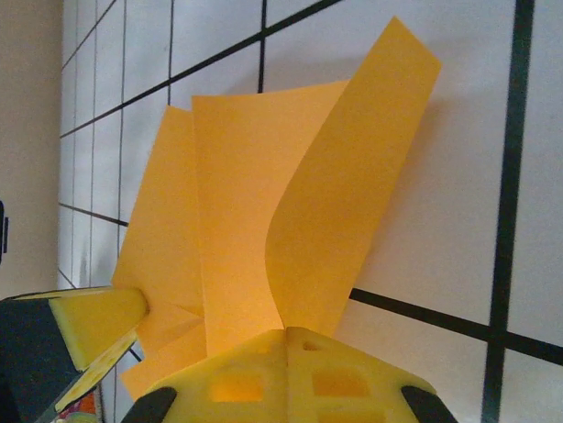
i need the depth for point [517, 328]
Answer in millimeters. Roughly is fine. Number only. 83
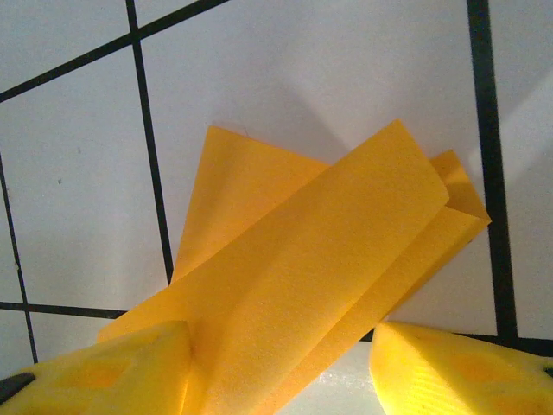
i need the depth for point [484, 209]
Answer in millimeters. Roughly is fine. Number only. 76
